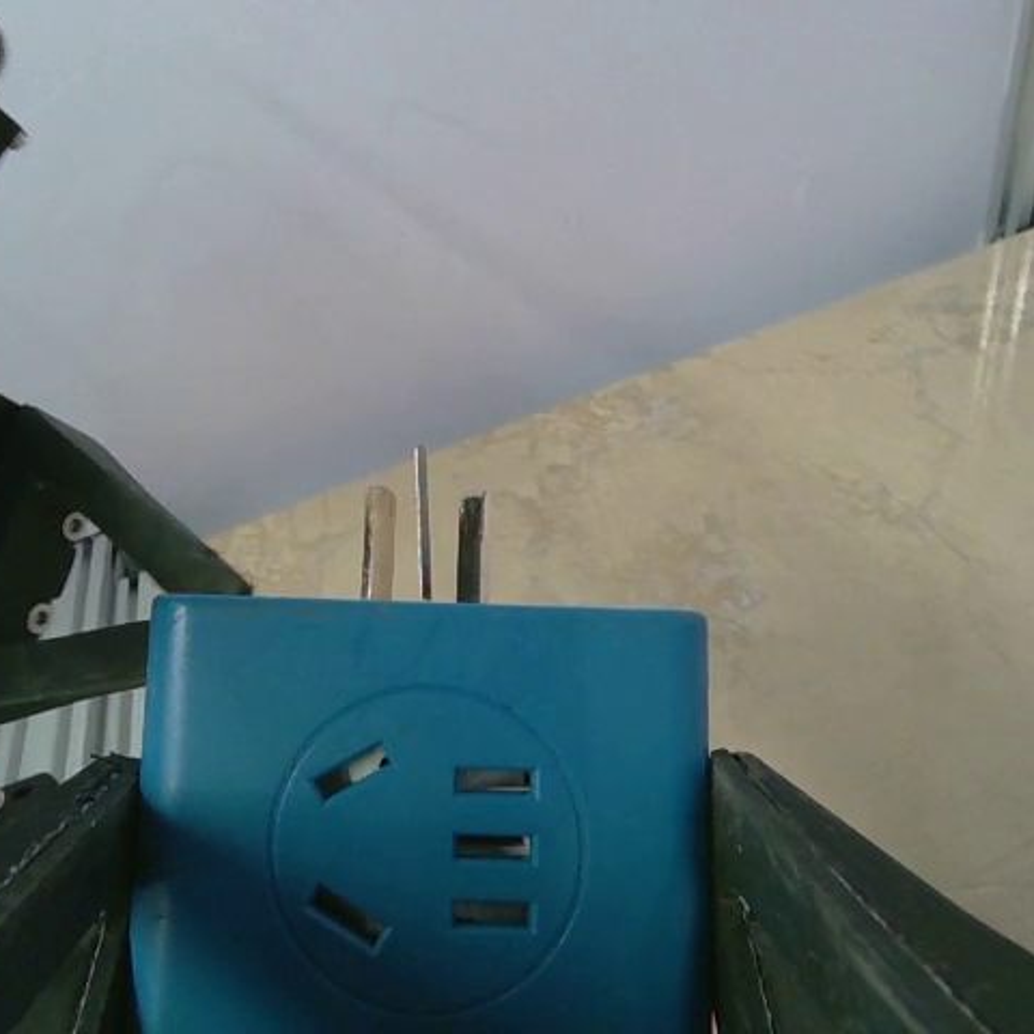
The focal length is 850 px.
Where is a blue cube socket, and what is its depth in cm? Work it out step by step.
Pixel: (425, 817)
Edges: (143, 815), (705, 815)
Apparent span = 705 − 143 = 562 px
Physical span ≈ 5.7 cm
Depth = focal length × physical span / apparent span = 850 × 5.7 / 562 = 8.6 cm
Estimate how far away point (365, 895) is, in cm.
8.2
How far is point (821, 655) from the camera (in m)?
0.388
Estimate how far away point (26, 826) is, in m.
0.073
